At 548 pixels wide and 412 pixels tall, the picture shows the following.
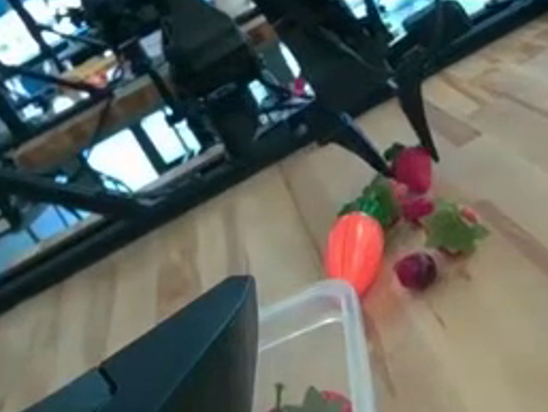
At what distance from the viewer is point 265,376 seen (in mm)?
397

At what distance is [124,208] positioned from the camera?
0.77 m

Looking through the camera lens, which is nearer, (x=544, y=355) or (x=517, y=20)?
(x=544, y=355)

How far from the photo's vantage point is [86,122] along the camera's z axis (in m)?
1.88

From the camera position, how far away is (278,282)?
20.40 inches

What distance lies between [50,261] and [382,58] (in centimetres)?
46.5

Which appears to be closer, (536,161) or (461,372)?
(461,372)

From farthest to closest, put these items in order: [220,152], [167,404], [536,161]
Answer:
[220,152] > [536,161] > [167,404]

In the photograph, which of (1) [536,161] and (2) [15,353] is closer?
(1) [536,161]

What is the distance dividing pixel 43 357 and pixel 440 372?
0.39m

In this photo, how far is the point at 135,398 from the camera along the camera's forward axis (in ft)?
0.23

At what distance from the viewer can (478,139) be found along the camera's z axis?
0.55m

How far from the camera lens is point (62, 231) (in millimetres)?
841

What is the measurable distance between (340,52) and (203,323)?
409mm

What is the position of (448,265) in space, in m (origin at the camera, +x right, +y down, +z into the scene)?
(0.108, 0.037, 0.421)

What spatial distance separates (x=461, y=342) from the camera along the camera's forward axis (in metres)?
0.35

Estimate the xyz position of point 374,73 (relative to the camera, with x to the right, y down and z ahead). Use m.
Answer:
(0.071, -0.092, 0.480)

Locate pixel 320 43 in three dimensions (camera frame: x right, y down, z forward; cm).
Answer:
(3.3, -11.2, 47.9)

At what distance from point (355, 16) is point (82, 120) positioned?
1.52 meters

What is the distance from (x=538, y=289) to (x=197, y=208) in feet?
1.49

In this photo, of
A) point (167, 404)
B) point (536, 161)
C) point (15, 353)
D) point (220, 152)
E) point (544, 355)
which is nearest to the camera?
point (167, 404)

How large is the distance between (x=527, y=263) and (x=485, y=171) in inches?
5.15

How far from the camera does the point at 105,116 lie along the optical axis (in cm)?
188.4
